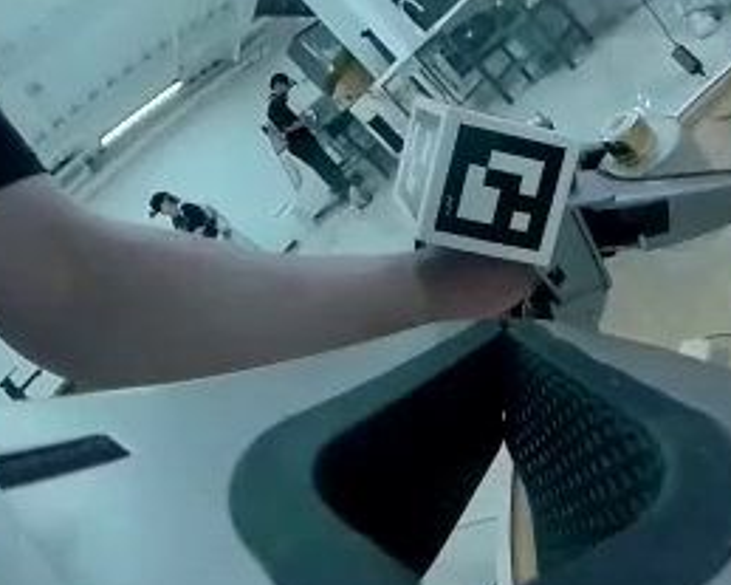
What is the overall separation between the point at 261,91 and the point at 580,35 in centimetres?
415.7

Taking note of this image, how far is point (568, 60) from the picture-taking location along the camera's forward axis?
2.119 metres

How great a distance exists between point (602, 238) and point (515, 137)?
7.4 centimetres

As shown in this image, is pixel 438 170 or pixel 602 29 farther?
pixel 602 29

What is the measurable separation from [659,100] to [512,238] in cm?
145.4

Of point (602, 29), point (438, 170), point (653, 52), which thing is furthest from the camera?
point (602, 29)

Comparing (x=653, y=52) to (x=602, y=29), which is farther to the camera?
(x=602, y=29)

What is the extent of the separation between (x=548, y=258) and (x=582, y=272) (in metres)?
0.023

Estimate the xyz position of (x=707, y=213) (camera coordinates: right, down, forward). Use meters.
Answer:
(0.175, -0.028, 0.176)

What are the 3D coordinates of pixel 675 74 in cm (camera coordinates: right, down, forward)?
(109.9, -71.4, 110.9)

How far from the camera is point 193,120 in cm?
531.3

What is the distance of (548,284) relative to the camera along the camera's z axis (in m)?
0.200

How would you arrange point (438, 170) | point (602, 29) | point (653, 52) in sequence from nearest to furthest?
point (438, 170) < point (653, 52) < point (602, 29)

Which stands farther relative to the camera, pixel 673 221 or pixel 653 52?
pixel 653 52

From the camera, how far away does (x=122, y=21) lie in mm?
3555

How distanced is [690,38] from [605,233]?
1.746 metres

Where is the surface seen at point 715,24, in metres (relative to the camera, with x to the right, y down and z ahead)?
(1.269, -0.904, 0.987)

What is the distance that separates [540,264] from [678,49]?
4.495 feet

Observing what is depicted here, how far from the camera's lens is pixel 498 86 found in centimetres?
289.8

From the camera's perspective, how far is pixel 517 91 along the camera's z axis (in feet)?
9.061

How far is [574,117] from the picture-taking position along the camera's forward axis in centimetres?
166.9

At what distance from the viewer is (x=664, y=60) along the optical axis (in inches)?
48.38

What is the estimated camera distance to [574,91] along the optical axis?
1.856 metres
